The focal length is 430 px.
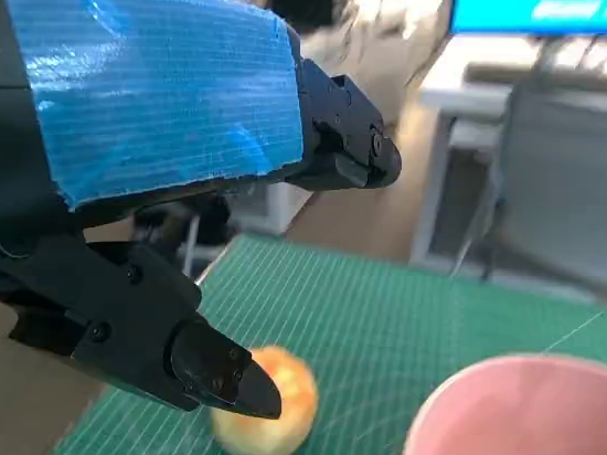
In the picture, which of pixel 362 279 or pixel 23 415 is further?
pixel 23 415

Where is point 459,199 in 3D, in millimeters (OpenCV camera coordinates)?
(449, -80, 1246)

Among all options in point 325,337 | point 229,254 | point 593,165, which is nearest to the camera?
point 325,337

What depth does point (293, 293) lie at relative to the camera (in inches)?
17.57

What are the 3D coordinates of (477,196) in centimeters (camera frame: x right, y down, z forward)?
(47.2, -8.5, 117.8)

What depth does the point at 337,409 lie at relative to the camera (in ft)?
1.070

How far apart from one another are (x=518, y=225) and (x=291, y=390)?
0.903 m

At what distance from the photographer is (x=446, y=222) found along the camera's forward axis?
4.303 feet

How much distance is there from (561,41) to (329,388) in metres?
1.164

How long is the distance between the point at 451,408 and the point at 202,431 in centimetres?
17.4

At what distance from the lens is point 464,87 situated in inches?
42.36

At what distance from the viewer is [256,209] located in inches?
69.29

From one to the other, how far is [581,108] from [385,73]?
1.870m

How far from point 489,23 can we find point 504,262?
1.921 ft

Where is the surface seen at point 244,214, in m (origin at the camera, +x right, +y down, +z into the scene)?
(-0.237, -0.049, 1.742)

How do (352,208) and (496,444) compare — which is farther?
(352,208)

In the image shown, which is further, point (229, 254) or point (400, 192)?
point (400, 192)

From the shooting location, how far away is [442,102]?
1083mm

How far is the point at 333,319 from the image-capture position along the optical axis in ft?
1.357

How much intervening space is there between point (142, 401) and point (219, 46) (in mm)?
316

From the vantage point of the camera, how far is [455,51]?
133.8 cm

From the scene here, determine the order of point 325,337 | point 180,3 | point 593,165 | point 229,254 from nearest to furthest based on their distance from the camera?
point 180,3 → point 325,337 → point 229,254 → point 593,165

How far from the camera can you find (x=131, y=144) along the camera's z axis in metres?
0.062
